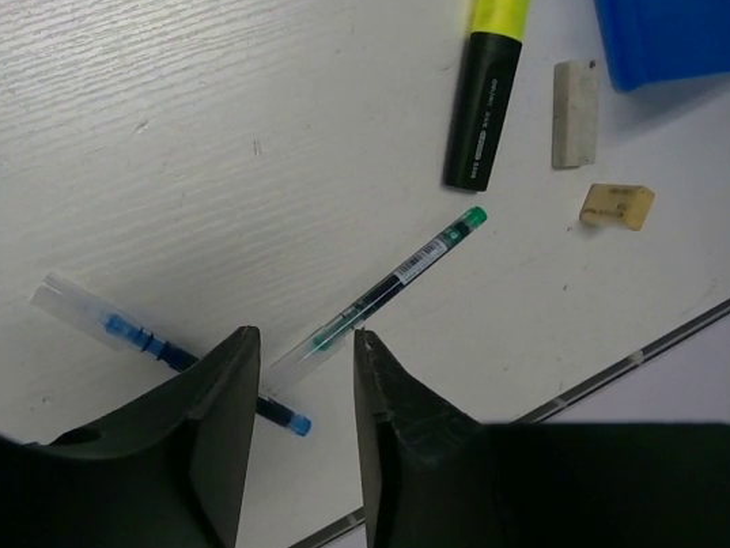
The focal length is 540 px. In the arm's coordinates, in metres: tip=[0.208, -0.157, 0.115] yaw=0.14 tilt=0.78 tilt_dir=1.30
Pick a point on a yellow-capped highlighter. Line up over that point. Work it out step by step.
Yellow-capped highlighter: pixel (492, 50)
Where the gripper would land: (229, 276)
Error right in the image ≈ 0.123 m
Error up in the image ≈ 0.105 m
Image right, in the arm's axes = (cos(yaw), sin(yaw)) = (cos(0.14), sin(0.14)) = (0.990, 0.140)
Image up, in the arm's axes = (-sin(yaw), cos(yaw)) = (-0.140, 0.990)
Move = error right * image right + error up * image up = 0.123 * (0.990, 0.140) + 0.105 * (-0.140, 0.990) = (0.107, 0.121) m
New position = tip + move = (0.208, -0.157) + (0.107, 0.121) = (0.315, -0.036) m
Distance to move = sqrt(0.107^2 + 0.121^2) = 0.162 m
Lined up before moving (within 0.02 m)? 0.162 >= 0.02, so no
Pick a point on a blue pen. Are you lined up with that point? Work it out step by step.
Blue pen: pixel (57, 295)
Where the gripper would land: (229, 276)
Error right in the image ≈ -0.072 m
Error up in the image ≈ -0.003 m
Image right, in the arm's axes = (cos(yaw), sin(yaw)) = (cos(0.14), sin(0.14)) = (0.990, 0.140)
Image up, in the arm's axes = (-sin(yaw), cos(yaw)) = (-0.140, 0.990)
Move = error right * image right + error up * image up = -0.072 * (0.990, 0.140) + (-0.003) * (-0.140, 0.990) = (-0.071, -0.013) m
New position = tip + move = (0.208, -0.157) + (-0.071, -0.013) = (0.137, -0.170) m
Distance to move = sqrt((-0.071)^2 + (-0.013)^2) = 0.072 m
Lined up (within 0.02 m)? 0.072 >= 0.02, so no
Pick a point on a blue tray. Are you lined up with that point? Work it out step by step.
Blue tray: pixel (683, 12)
Where the gripper would land: (229, 276)
Error right in the image ≈ 0.204 m
Error up in the image ≈ 0.122 m
Image right, in the arm's axes = (cos(yaw), sin(yaw)) = (cos(0.14), sin(0.14)) = (0.990, 0.140)
Image up, in the arm's axes = (-sin(yaw), cos(yaw)) = (-0.140, 0.990)
Move = error right * image right + error up * image up = 0.204 * (0.990, 0.140) + 0.122 * (-0.140, 0.990) = (0.185, 0.149) m
New position = tip + move = (0.208, -0.157) + (0.185, 0.149) = (0.393, -0.008) m
Distance to move = sqrt(0.185^2 + 0.149^2) = 0.238 m
Lined up (within 0.02 m)? 0.238 >= 0.02, so no
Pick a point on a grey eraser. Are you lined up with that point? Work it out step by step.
Grey eraser: pixel (574, 114)
Where the gripper would land: (229, 276)
Error right in the image ≈ 0.180 m
Error up in the image ≈ 0.079 m
Image right, in the arm's axes = (cos(yaw), sin(yaw)) = (cos(0.14), sin(0.14)) = (0.990, 0.140)
Image up, in the arm's axes = (-sin(yaw), cos(yaw)) = (-0.140, 0.990)
Move = error right * image right + error up * image up = 0.180 * (0.990, 0.140) + 0.079 * (-0.140, 0.990) = (0.167, 0.103) m
New position = tip + move = (0.208, -0.157) + (0.167, 0.103) = (0.375, -0.054) m
Distance to move = sqrt(0.167^2 + 0.103^2) = 0.196 m
Lined up (within 0.02 m)? 0.196 >= 0.02, so no
